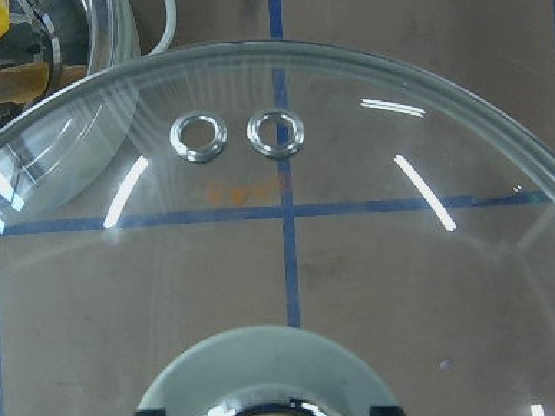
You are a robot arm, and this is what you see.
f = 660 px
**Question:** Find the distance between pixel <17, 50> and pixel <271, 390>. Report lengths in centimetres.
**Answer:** 41.7 centimetres.

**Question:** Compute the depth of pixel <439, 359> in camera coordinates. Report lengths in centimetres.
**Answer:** 53.3 centimetres.

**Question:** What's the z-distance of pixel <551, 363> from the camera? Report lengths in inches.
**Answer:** 20.4 inches.

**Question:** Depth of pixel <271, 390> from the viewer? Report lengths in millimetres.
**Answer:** 142 millimetres.

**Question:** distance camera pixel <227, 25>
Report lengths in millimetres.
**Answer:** 533 millimetres.

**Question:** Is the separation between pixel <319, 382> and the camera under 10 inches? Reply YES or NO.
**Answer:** YES.

